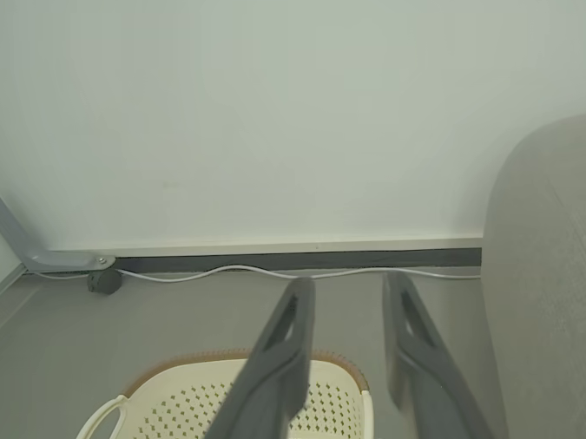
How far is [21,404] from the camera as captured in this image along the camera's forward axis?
29.68 inches

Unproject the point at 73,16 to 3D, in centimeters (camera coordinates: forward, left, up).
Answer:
(70.6, 33.4, 31.0)

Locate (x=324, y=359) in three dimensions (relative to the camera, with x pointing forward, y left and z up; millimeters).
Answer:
(493, -36, -166)

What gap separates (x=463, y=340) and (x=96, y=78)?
2.446ft

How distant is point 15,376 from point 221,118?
0.613m

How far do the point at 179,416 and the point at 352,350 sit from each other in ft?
0.919

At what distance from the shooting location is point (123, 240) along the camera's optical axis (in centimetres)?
98.4

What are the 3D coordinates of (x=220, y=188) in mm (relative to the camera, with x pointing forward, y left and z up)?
(839, 137, 58)

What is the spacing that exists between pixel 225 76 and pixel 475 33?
380mm

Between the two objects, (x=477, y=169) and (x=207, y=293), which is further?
(x=207, y=293)

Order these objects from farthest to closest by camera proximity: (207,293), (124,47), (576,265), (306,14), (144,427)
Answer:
(207,293) > (124,47) > (306,14) > (144,427) > (576,265)

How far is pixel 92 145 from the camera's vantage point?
84.6 cm

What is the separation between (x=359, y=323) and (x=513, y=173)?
38.7 cm

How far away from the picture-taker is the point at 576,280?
28.4 cm

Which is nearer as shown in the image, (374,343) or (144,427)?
(144,427)

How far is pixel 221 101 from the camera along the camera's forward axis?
2.395 feet

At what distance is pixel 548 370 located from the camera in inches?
11.23

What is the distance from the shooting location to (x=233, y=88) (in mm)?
712

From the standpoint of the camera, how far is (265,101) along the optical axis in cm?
71.2

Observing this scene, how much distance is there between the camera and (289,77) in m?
0.679

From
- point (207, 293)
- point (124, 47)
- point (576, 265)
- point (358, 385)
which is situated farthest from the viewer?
point (207, 293)

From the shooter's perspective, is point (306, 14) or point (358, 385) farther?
point (306, 14)

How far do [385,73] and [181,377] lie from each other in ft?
1.689
